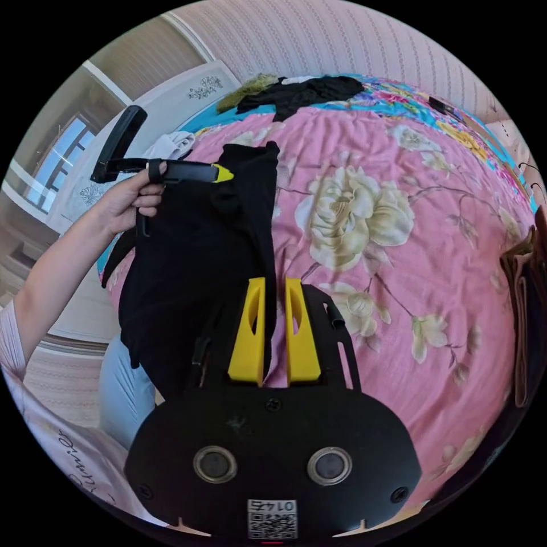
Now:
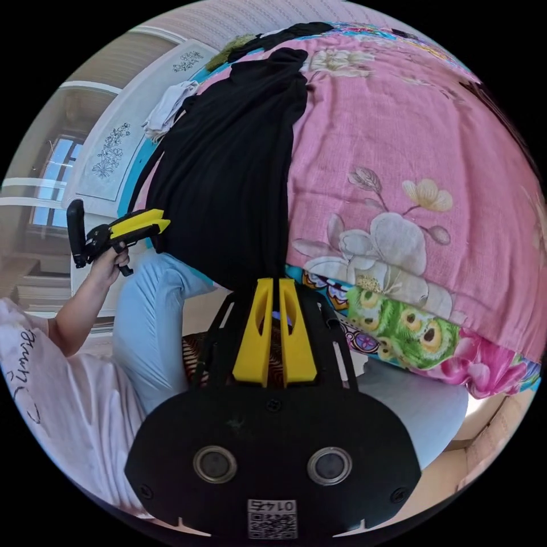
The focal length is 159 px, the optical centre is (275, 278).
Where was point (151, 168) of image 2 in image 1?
[126, 253]
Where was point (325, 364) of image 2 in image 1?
on the gripper
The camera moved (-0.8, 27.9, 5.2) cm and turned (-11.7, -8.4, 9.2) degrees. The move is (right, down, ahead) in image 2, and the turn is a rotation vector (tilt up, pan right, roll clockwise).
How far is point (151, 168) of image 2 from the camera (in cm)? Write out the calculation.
Match in image 1: (126, 253)
Lens distortion: too large to triangulate
Depth ≈ 36.3 cm
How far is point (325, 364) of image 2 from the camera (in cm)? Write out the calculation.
Match in image 1: it moves with the camera, so can't triangulate
Depth ≈ 6.1 cm
